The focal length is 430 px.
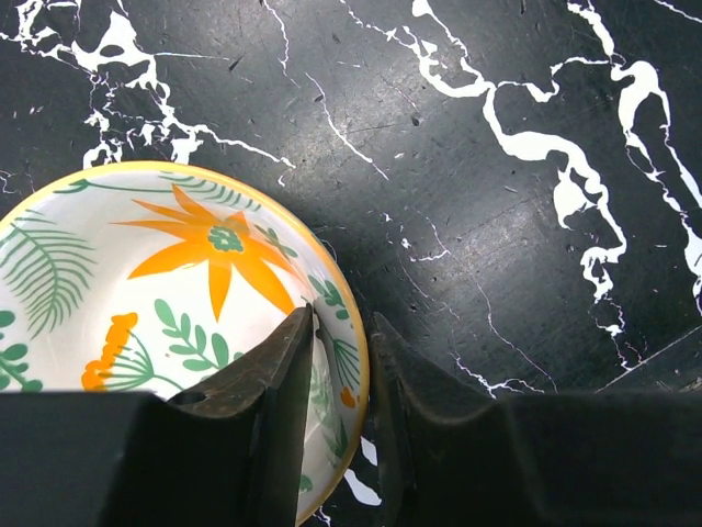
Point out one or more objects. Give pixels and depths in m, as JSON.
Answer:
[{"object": "flowered bowl", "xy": [166, 296], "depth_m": 0.178}]

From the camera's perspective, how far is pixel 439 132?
0.174 meters

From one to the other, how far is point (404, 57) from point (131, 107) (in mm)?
114

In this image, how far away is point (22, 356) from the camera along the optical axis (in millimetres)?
149

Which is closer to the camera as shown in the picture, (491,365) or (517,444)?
(517,444)

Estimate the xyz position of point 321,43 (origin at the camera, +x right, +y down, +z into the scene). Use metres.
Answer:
(-0.008, -0.089, 0.171)

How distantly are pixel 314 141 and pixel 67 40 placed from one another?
4.32 inches

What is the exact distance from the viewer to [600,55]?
0.548ft

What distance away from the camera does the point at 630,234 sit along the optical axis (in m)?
0.177

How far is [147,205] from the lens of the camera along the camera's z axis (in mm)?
150

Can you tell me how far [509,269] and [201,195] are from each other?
126 millimetres

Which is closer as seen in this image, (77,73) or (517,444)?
(517,444)

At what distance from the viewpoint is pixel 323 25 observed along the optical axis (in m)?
0.170

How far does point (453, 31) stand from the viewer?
168mm

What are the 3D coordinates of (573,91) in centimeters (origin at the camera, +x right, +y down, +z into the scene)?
(9.2, -7.0, 16.9)

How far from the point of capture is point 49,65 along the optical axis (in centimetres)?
17.6

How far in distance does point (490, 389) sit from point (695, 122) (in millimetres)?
136
